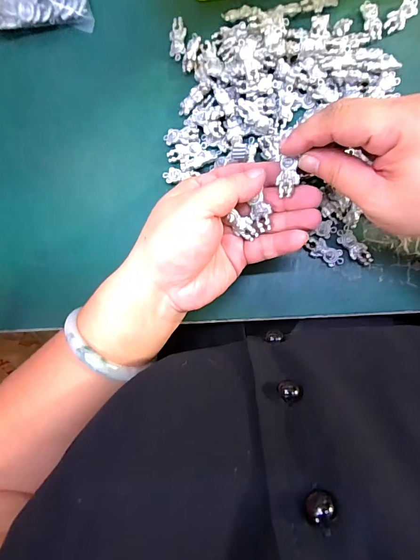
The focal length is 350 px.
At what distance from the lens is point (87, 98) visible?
0.315m

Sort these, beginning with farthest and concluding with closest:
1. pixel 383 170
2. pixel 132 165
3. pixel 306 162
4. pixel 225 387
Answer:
pixel 132 165, pixel 306 162, pixel 383 170, pixel 225 387

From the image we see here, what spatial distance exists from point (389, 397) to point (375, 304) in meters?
0.140

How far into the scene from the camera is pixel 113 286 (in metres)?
0.222

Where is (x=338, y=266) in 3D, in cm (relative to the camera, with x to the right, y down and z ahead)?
(10.2, -1.1, 28.0)

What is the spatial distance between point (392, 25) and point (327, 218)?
15.9 cm

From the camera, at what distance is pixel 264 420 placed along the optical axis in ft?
0.484

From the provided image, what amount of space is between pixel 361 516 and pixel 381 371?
0.225ft

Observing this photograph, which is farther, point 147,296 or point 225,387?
point 147,296

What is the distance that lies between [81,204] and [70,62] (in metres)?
0.131

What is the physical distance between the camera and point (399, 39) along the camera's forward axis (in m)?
0.279

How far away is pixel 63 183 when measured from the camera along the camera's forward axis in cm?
31.2

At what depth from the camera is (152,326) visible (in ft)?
0.738

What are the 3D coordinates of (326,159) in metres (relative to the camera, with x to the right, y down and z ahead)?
(0.070, -0.073, 0.213)

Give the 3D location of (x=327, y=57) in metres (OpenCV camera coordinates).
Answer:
(0.089, -0.170, 0.269)

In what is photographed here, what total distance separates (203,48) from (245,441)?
0.987 feet

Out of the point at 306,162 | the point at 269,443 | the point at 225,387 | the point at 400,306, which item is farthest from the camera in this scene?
the point at 400,306

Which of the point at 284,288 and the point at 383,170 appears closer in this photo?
the point at 383,170

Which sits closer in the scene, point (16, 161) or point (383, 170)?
point (383, 170)

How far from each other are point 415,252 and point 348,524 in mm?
222

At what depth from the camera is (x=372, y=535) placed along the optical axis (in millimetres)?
109

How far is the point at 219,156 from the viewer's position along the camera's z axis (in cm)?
28.8

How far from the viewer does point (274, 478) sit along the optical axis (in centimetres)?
12.8
